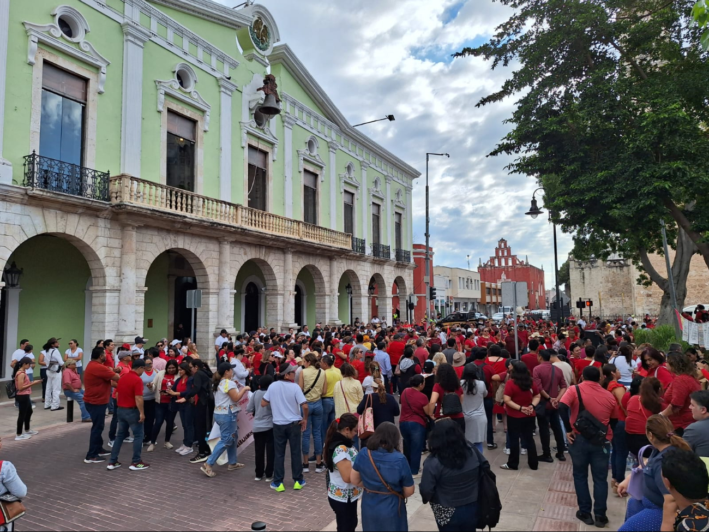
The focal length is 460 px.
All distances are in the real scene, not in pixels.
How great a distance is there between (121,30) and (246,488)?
1484cm

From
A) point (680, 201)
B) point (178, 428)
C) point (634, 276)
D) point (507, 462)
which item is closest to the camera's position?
point (507, 462)

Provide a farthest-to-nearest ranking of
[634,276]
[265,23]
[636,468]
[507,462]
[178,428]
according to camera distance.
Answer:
[634,276] → [265,23] → [178,428] → [507,462] → [636,468]

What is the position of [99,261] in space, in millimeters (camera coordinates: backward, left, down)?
(-13453, 7526, -145)

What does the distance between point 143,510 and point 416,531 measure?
11.0ft

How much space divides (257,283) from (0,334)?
10.3m

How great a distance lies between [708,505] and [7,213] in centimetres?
1415

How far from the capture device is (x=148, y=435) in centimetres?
830

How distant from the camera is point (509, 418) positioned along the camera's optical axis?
6.77m

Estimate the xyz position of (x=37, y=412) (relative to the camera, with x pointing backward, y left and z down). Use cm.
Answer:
(-1093, 759, 352)

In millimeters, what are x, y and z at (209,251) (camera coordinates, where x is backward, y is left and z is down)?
(-16953, 5386, -548)

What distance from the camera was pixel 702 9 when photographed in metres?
4.73

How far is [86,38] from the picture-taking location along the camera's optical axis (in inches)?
535

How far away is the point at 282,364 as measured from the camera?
7637 millimetres

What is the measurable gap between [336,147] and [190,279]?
38.5ft

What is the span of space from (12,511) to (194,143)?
1552 cm

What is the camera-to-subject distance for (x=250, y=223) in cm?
1852

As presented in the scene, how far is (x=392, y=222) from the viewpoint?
3175cm

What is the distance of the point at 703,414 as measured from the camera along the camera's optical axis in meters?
4.24

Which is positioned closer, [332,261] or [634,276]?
[332,261]

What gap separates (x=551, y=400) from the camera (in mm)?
7004

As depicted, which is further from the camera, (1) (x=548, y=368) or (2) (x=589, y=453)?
(1) (x=548, y=368)

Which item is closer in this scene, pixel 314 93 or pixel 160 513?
pixel 160 513
